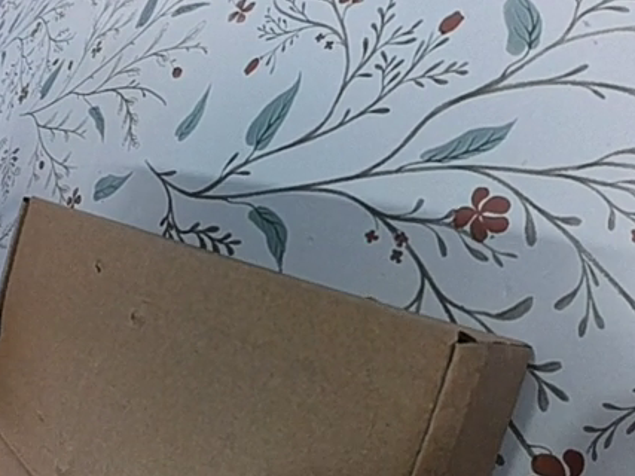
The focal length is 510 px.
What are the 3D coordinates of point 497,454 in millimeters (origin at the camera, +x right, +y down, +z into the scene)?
(43, 52, 109)

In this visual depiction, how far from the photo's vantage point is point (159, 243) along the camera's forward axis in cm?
12.4

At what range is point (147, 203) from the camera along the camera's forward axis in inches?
8.41

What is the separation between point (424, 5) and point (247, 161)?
8.5cm

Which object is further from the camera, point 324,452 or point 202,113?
point 202,113

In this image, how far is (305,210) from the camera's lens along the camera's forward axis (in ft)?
0.543

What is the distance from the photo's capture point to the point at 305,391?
0.296 feet

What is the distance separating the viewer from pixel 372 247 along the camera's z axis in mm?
149

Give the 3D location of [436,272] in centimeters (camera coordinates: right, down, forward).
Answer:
(3.3, 1.0, 13.6)

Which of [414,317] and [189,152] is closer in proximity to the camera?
[414,317]

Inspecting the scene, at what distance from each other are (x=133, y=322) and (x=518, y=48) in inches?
5.26

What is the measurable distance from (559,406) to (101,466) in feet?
0.392

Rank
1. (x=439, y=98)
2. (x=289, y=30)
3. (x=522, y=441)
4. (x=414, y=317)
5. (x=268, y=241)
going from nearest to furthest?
(x=414, y=317) → (x=522, y=441) → (x=439, y=98) → (x=268, y=241) → (x=289, y=30)

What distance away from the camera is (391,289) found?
143 millimetres

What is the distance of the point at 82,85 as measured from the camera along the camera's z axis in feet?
0.925

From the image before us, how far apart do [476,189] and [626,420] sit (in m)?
0.073

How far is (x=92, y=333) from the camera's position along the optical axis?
0.132 metres

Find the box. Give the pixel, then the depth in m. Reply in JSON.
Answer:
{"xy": [207, 387], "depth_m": 0.104}
